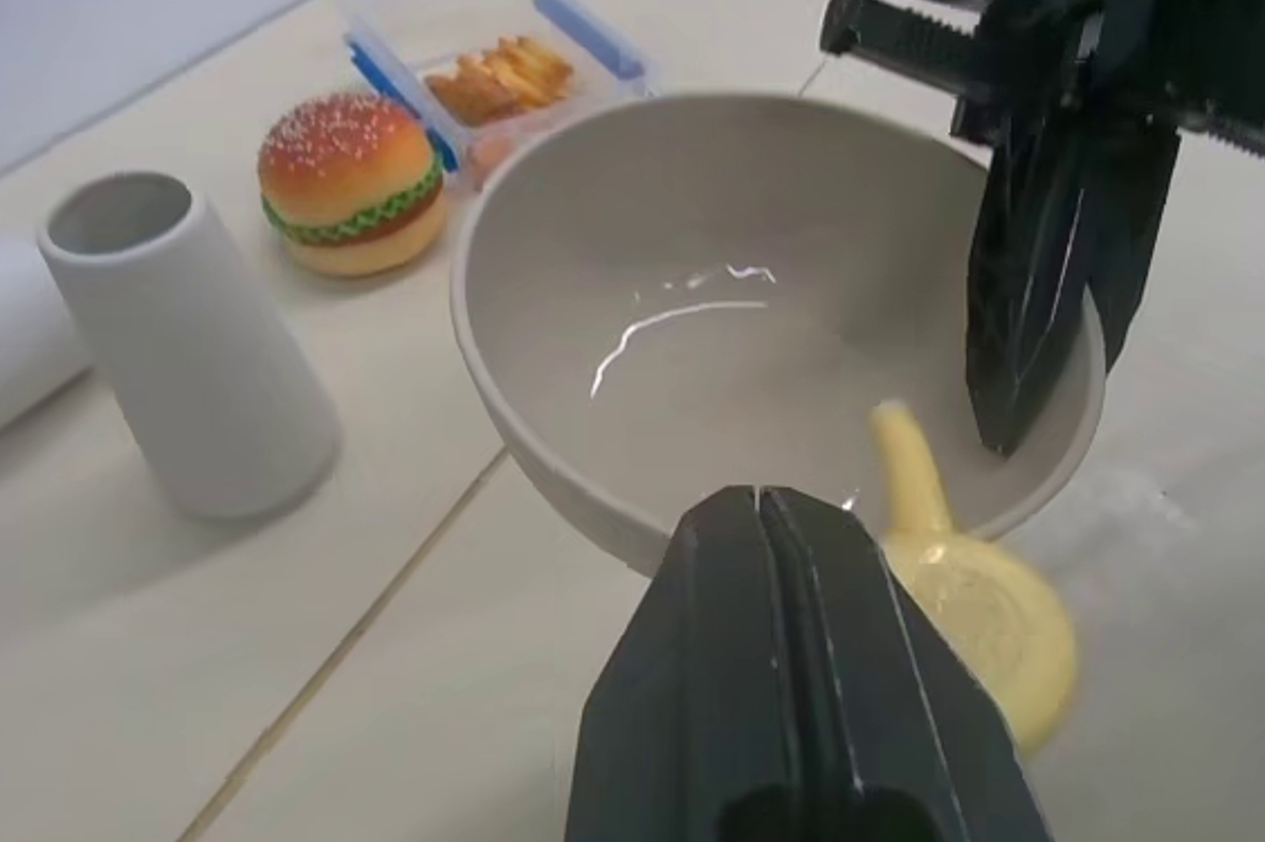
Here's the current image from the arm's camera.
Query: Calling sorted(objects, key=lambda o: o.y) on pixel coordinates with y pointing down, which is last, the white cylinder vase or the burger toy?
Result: The white cylinder vase
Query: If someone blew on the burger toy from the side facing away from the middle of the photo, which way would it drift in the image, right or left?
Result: Right
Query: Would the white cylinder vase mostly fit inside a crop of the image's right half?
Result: No
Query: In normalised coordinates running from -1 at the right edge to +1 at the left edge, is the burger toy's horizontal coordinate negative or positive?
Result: Positive
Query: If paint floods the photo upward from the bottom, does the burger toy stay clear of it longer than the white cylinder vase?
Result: Yes
